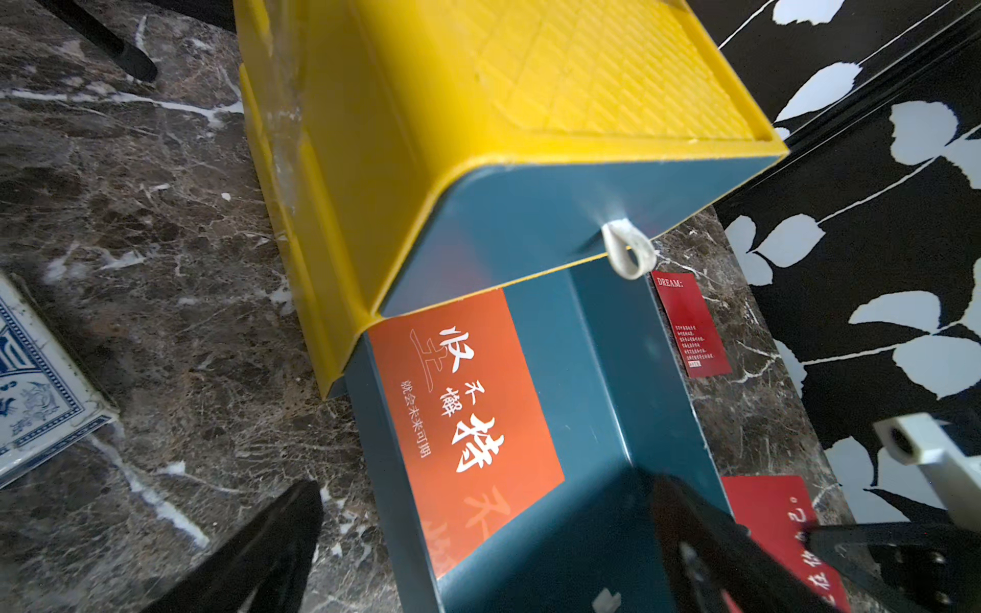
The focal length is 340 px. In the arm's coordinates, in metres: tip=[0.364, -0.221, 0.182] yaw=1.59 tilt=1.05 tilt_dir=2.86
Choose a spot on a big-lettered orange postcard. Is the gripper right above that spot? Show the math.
Big-lettered orange postcard: pixel (462, 404)
Going straight down, the gripper lands at: (365, 499)
Gap right in the picture ≈ 0.031 m
Gap up in the picture ≈ 0.043 m
Picture right, in the arm's axes = (cos(yaw), sin(yaw)) = (cos(1.59), sin(1.59)) = (-0.019, 1.000)
Picture up, in the arm's axes = (-sin(yaw), cos(yaw)) = (-1.000, -0.019)
Move = gap right * picture right + gap up * picture up = 0.031 * (-0.019, 1.000) + 0.043 * (-1.000, -0.019) = (-0.044, 0.030) m
Goal = tip + move = (0.364, -0.221) + (-0.044, 0.030) = (0.320, -0.191) m
Distance to move = sqrt((-0.044)^2 + 0.030^2) = 0.053 m
Lined up (within 0.02 m)? 0.053 >= 0.02, so no
